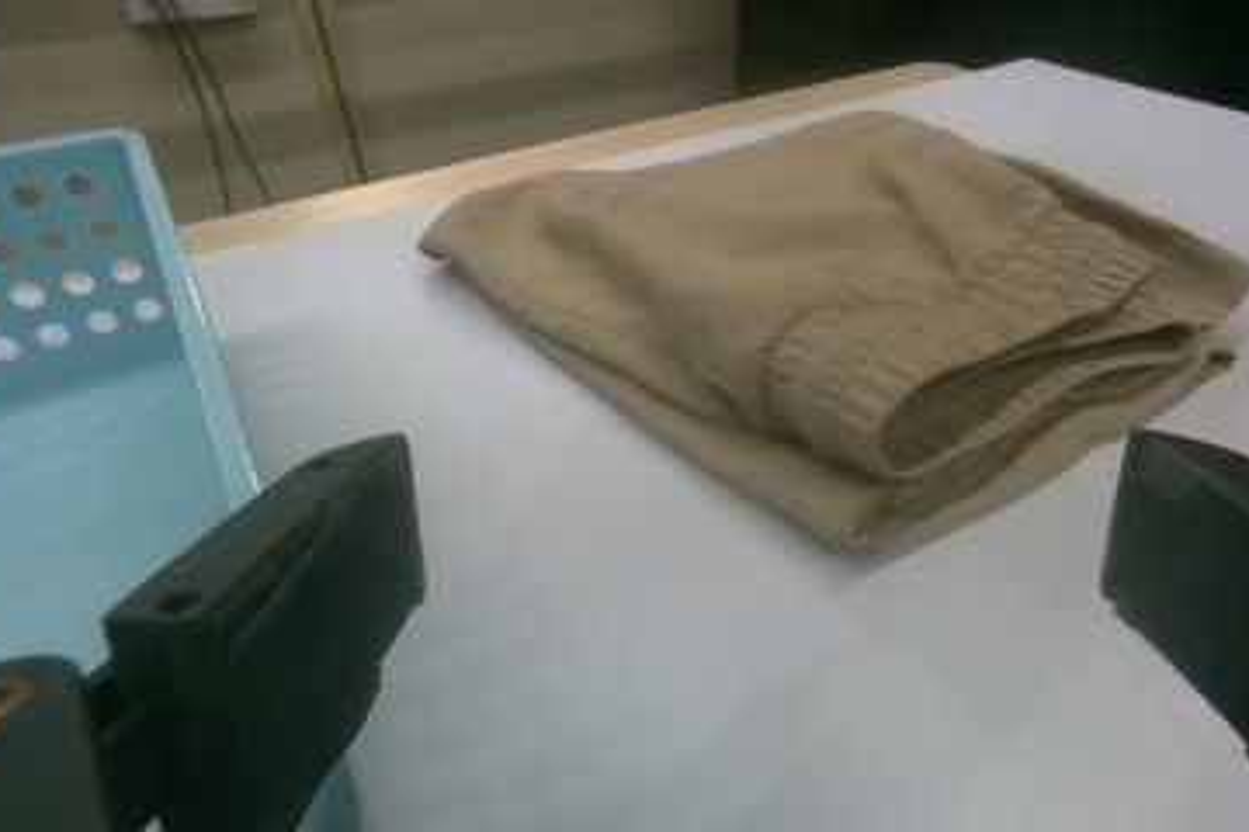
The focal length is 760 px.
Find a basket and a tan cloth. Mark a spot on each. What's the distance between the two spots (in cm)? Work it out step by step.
Basket: pixel (102, 469), depth ≈ 24.0 cm
Tan cloth: pixel (869, 306), depth ≈ 25.4 cm
Gap in the image plane ≈ 25.5 cm
Depth gap = 25.4 − 24.0 = 1.4 cm
Total distance = √(gap in the image plane² + depth gap²) = √(25.5² + 1.4²) = 25.5 cm
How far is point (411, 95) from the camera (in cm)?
141.6
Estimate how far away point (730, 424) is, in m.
0.249
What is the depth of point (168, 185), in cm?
121.3
